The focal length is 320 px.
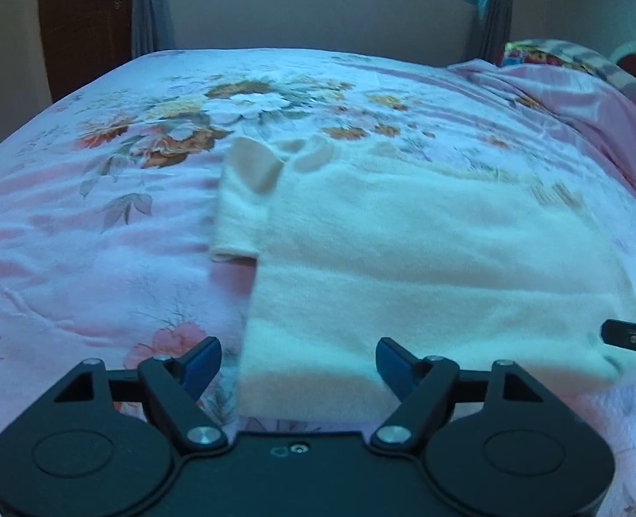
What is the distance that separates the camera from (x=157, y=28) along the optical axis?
4.124 feet

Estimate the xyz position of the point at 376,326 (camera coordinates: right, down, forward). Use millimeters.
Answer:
(34, 39, 179)

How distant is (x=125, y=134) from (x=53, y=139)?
0.560ft

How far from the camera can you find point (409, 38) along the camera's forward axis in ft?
4.628

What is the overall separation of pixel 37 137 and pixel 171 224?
450 millimetres

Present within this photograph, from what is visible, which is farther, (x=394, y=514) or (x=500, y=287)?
(x=500, y=287)

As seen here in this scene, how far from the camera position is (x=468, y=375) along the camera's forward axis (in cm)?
9.1

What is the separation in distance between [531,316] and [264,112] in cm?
40.3

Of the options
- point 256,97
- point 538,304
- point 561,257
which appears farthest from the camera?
point 256,97

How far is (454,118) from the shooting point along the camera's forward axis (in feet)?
1.609

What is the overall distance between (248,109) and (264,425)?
0.422 metres

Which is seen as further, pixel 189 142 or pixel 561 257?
pixel 189 142

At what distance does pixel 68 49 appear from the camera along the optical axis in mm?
1321

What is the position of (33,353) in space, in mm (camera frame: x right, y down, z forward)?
(-186, 62, 142)

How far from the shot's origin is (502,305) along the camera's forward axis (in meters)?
0.201

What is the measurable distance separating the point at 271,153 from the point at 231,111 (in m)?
0.194

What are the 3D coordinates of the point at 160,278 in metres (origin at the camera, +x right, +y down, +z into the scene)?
(-0.107, 0.014, 0.201)

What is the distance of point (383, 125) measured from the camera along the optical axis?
41.9cm

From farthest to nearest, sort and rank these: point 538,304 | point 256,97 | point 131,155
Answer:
point 256,97 > point 131,155 > point 538,304

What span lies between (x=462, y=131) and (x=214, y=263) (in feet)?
1.448

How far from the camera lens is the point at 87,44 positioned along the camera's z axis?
4.303 ft

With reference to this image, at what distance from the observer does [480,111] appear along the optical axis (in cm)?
57.4

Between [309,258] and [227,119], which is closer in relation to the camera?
[309,258]
